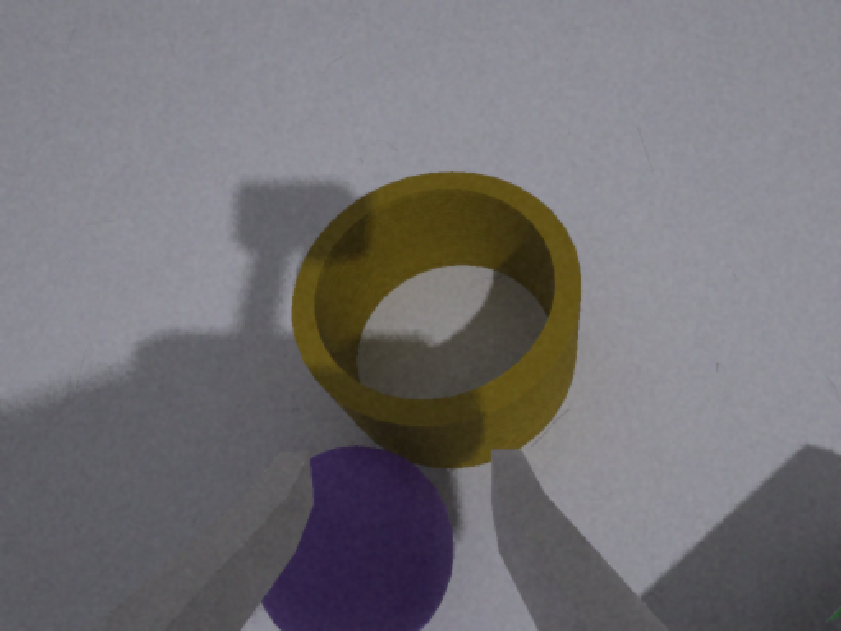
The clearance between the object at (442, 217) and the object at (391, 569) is 4 mm.
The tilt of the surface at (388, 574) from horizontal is 38 deg.
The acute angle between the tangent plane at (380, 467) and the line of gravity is 40 deg.
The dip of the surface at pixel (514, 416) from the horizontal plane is 90 deg.
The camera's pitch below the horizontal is 59 deg.
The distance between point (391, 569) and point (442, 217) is 122 mm.
